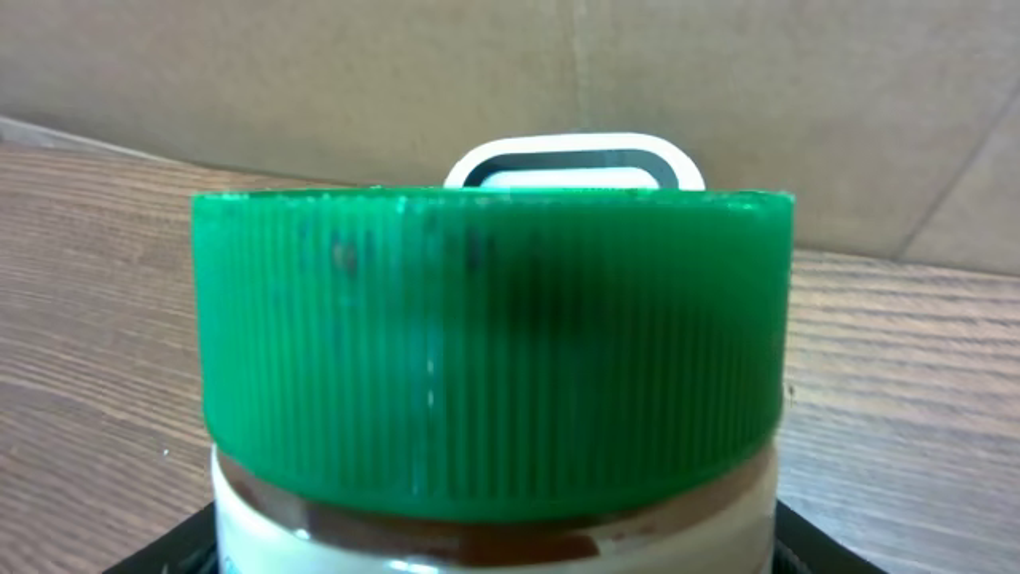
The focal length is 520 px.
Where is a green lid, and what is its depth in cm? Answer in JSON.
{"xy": [494, 353], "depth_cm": 5.1}
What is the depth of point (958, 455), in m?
0.183
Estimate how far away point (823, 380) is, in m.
0.206
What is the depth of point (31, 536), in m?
0.229
